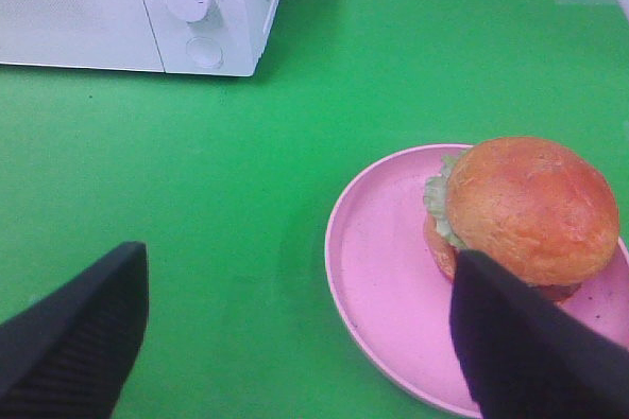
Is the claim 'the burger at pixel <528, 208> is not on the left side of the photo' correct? yes
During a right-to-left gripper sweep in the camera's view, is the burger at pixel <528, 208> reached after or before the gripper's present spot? before
